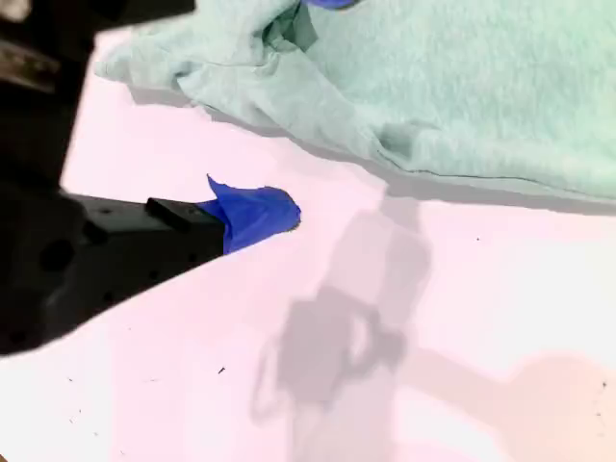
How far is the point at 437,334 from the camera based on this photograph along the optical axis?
14.9 cm

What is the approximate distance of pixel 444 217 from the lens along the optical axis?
0.154 metres

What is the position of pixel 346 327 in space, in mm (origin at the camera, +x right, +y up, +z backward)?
(7, -47, -168)

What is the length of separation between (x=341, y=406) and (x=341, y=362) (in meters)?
0.017

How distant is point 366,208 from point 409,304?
46 mm

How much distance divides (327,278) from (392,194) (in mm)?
48

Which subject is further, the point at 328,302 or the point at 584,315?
the point at 328,302

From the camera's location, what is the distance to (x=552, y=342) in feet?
0.427

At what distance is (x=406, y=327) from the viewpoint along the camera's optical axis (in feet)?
0.509

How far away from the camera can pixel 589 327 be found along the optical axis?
0.409 ft

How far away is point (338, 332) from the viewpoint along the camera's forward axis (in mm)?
169

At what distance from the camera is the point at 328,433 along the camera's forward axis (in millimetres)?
161

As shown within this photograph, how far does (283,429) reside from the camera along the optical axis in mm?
171

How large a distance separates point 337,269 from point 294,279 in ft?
0.073

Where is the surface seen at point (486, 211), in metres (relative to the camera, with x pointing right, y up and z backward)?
(0.055, 0.004, -0.147)
